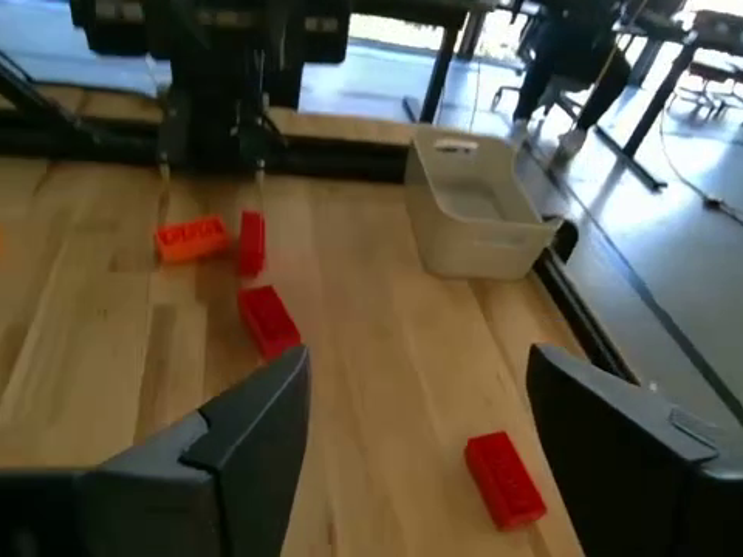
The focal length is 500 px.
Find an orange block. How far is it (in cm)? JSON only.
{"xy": [188, 240], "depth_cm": 47.0}
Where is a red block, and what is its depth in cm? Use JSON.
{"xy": [514, 503], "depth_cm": 34.6}
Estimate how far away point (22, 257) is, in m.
0.435
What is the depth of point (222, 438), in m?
0.066
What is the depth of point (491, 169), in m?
0.676
